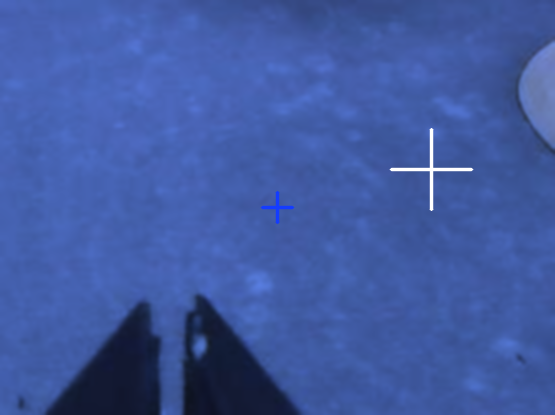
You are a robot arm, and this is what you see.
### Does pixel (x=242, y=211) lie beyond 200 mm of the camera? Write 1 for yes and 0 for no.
1

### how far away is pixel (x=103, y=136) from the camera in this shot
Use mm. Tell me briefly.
352 mm from the camera.

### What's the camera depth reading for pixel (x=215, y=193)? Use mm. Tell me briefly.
Approximately 334 mm.

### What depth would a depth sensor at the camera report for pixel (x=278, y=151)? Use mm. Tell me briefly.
Depth: 361 mm.

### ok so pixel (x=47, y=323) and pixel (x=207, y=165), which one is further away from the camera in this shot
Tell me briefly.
Pixel (x=207, y=165), by depth.

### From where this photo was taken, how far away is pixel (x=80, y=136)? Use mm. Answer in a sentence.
It's about 350 mm away.

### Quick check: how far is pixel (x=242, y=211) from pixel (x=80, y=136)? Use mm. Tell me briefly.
Best guess: 73 mm.

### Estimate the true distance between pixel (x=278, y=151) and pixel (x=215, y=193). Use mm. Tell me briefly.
Roughly 39 mm.

